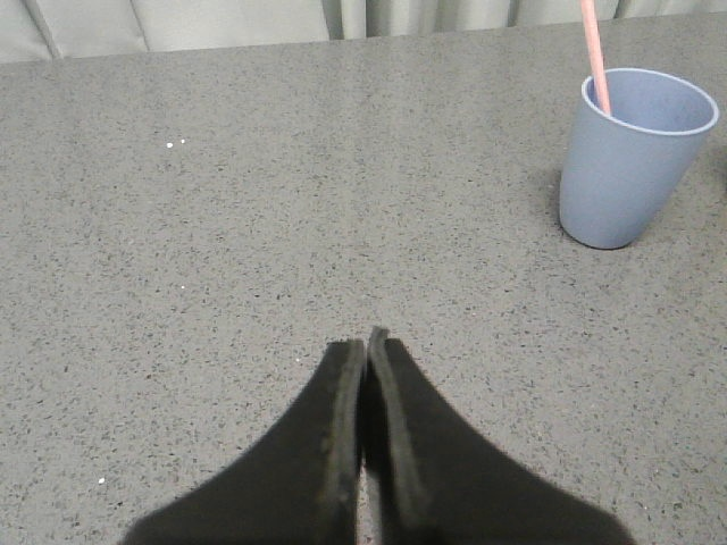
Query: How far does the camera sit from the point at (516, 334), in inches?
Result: 13.5 in
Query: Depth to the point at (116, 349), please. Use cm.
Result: 33.2 cm
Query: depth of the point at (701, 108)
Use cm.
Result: 34.3 cm
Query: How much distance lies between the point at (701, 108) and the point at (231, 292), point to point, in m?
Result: 0.315 m
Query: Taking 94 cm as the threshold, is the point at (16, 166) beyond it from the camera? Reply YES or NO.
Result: NO
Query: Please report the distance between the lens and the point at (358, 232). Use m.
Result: 0.407 m
